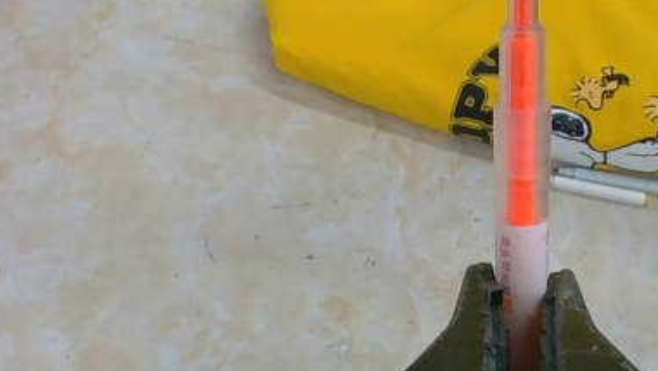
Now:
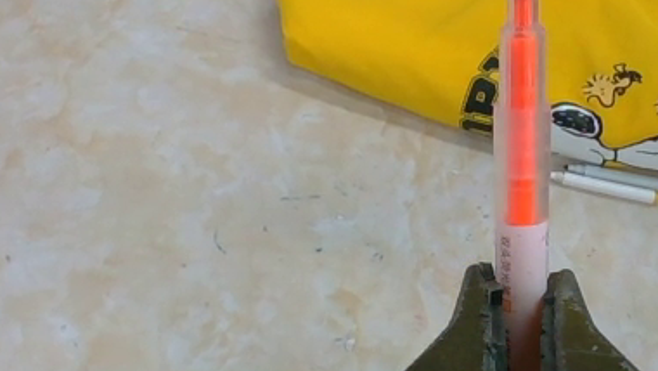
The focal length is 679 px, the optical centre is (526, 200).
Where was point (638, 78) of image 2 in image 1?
[626, 81]
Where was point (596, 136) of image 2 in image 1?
[585, 139]
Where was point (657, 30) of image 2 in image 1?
[644, 32]
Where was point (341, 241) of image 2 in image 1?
[333, 248]
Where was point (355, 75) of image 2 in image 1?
[344, 82]
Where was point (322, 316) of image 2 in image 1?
[315, 323]
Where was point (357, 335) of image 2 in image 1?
[350, 341]
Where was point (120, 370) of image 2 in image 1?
out of view
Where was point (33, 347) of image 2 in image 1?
[25, 360]
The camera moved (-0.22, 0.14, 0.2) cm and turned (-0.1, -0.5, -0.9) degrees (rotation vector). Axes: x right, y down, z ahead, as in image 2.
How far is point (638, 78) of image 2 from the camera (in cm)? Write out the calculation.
In image 1: (626, 81)
Lens distortion: small
Without the rotation = (626, 81) rotated by (0.1, 0.5, 0.9) degrees = (634, 81)
Shift in x = 634 - 638 = -4 px, too small to triangulate
Estimated depth ≈ 45.5 cm
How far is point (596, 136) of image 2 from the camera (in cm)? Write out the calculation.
In image 1: (585, 139)
Lens distortion: small
Without the rotation = (585, 139) rotated by (0.1, 0.5, 0.9) degrees = (592, 139)
Shift in x = 592 - 596 = -4 px, too small to triangulate
Estimated depth ≈ 45.6 cm
